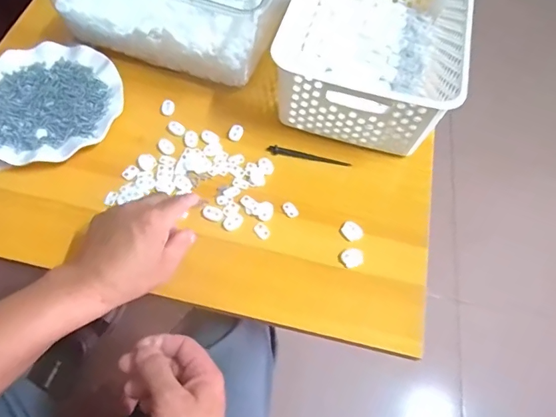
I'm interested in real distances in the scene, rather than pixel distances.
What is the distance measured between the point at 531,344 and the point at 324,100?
87.1 centimetres

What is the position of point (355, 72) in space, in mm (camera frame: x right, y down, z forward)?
(104, -183, 598)

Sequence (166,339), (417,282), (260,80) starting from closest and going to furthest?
(166,339)
(417,282)
(260,80)

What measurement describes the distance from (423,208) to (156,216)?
300 millimetres

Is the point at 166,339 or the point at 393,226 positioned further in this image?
the point at 393,226

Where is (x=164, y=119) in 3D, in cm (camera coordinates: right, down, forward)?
(-14.3, -11.2, 54.9)

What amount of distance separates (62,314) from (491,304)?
41.93 inches

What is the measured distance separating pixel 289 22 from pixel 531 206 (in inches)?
35.16

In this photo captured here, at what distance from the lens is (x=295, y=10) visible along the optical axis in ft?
2.083

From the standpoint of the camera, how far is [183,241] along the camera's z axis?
446 millimetres

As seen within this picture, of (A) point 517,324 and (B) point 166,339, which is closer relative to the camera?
(B) point 166,339

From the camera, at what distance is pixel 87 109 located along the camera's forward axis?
0.527 meters

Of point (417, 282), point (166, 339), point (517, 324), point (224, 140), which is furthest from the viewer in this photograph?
point (517, 324)

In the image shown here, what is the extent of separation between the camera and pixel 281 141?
545 mm

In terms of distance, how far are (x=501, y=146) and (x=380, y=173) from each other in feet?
3.141

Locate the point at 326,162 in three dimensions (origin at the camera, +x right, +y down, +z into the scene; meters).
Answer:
(0.059, -0.056, 0.537)

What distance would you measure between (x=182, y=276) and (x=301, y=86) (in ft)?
0.794

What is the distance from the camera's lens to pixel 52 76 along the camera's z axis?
21.34 inches

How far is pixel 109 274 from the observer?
14.90 inches

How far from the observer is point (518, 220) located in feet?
3.892

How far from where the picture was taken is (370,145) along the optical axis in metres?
0.537

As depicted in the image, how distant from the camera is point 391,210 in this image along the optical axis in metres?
0.505

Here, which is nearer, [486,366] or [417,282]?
[417,282]
